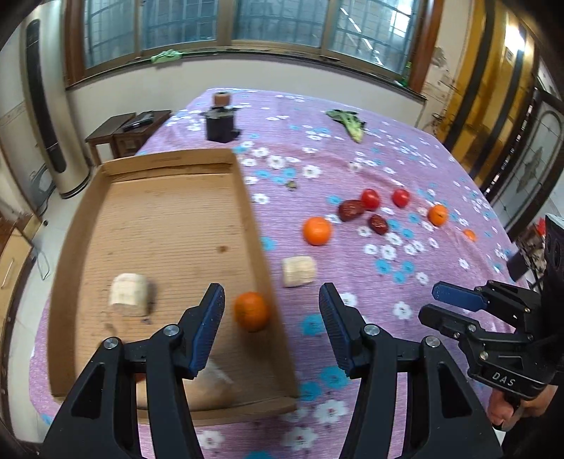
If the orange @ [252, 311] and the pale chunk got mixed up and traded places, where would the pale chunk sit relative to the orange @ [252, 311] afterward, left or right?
right
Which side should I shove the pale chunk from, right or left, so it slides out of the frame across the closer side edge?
right
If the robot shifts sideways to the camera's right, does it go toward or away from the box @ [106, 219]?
away from
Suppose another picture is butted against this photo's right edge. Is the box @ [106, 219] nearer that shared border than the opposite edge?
no
